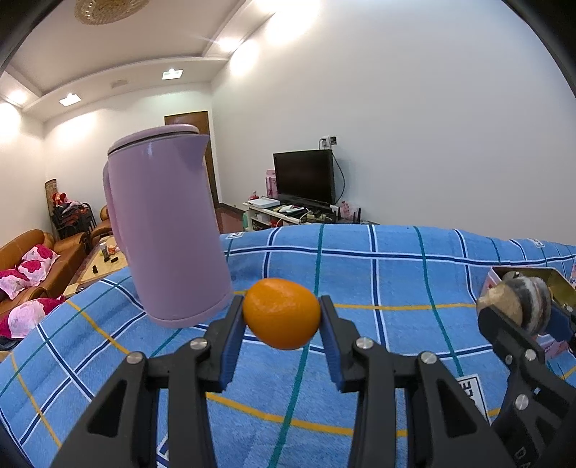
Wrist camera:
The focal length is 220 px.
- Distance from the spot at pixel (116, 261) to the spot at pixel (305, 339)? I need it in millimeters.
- The straight-line distance between the spot at pixel (305, 339) and the spot at pixel (116, 261) is 1667 millimeters.
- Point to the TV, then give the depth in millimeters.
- (304, 176), 1861 millimeters
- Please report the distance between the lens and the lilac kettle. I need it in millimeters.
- The estimated depth of the lilac kettle from the camera is 206 millimeters.
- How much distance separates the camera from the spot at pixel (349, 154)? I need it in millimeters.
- The distance between the camera and the spot at pixel (349, 154) comes out to 1565 millimeters.
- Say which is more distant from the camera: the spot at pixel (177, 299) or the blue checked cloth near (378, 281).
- Between the spot at pixel (177, 299) and the blue checked cloth near (378, 281), the more distant from the lens is the blue checked cloth near (378, 281).
